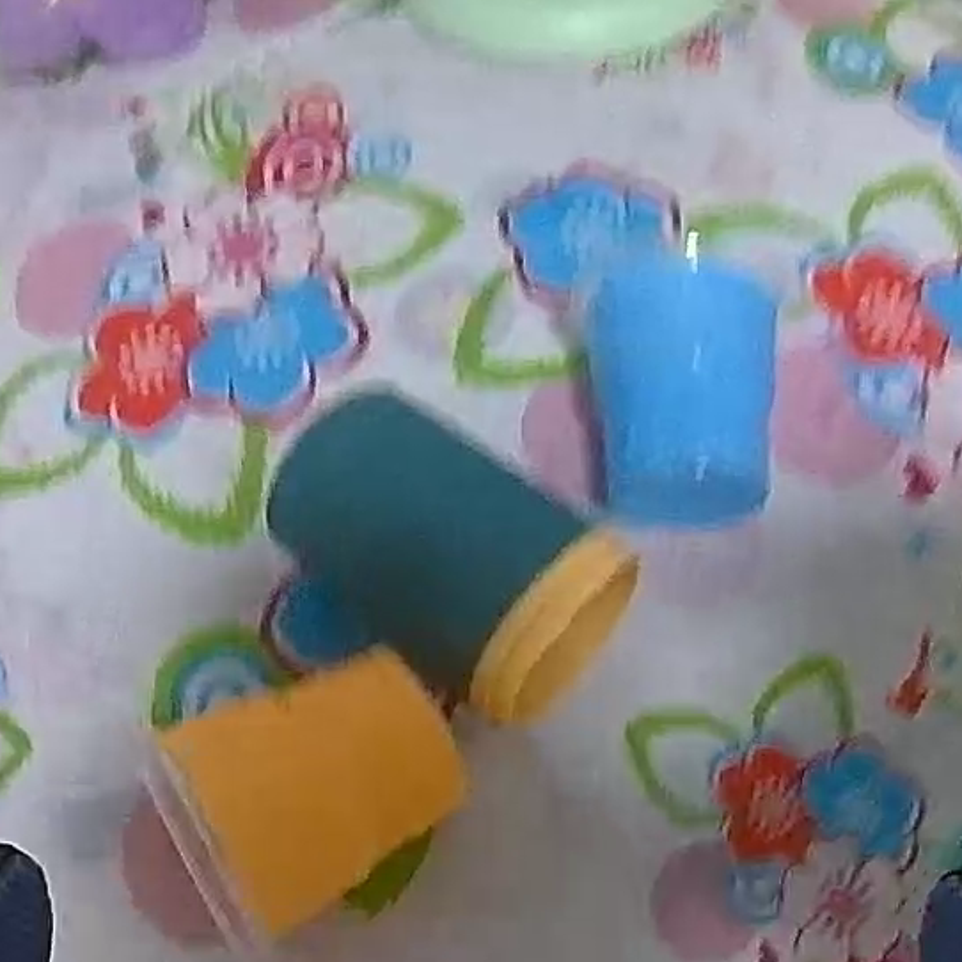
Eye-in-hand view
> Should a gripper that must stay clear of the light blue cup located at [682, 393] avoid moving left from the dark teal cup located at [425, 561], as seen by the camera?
no
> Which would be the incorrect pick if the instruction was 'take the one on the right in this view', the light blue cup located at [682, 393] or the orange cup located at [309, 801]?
the orange cup
